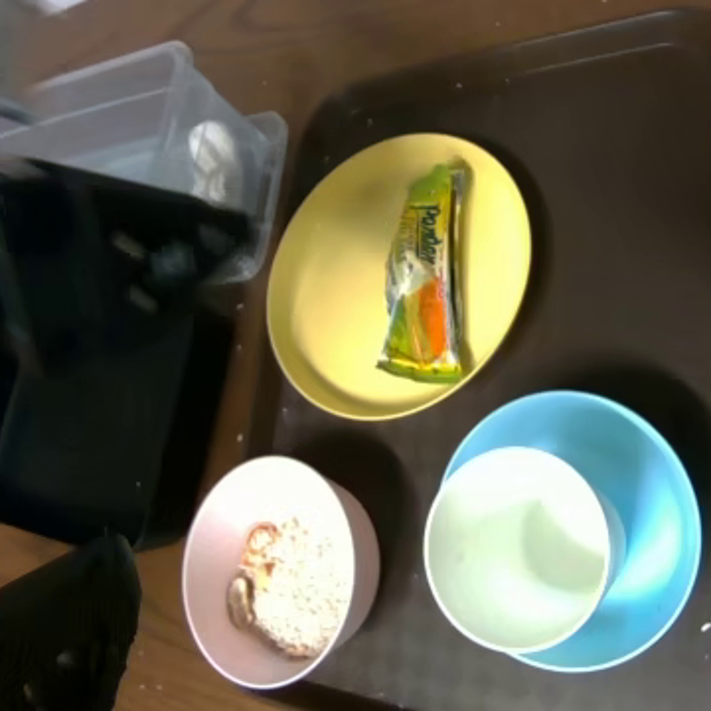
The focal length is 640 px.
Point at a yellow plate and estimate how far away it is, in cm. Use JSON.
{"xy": [324, 299], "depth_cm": 43.1}
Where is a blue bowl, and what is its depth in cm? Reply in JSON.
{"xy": [567, 423], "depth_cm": 31.3}
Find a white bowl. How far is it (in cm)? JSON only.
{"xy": [273, 490], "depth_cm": 37.9}
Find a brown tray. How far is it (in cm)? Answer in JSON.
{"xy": [607, 107], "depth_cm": 37.5}
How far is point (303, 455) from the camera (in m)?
0.410
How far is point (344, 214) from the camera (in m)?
0.437
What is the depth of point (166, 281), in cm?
26.4
